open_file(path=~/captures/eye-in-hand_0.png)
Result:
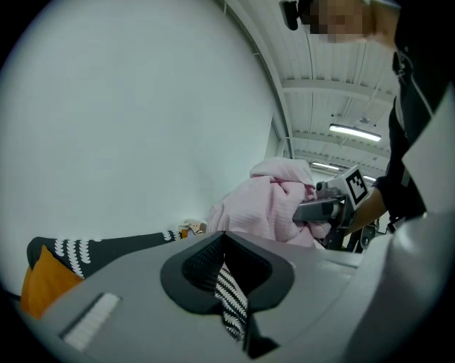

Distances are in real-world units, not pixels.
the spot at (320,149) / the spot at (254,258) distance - 450 cm
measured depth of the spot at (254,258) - 7 cm
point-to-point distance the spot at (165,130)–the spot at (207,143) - 31 cm
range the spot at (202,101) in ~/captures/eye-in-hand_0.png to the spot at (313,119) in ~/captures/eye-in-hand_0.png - 261 cm
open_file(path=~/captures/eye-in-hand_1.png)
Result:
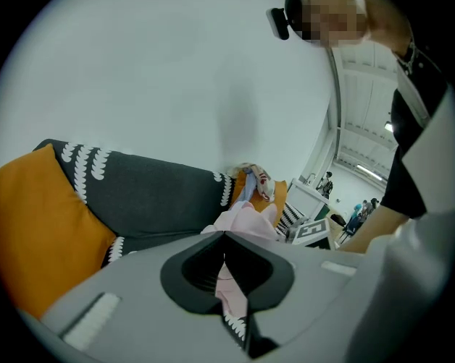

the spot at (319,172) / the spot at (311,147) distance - 194 cm
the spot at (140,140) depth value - 31 cm
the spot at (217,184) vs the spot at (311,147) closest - the spot at (217,184)
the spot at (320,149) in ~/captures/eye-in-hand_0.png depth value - 302 cm
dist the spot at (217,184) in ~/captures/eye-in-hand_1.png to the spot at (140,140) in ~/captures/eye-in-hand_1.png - 37 cm
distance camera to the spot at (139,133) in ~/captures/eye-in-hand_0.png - 41 cm
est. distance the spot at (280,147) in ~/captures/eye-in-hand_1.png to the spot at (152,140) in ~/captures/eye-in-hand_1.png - 83 cm
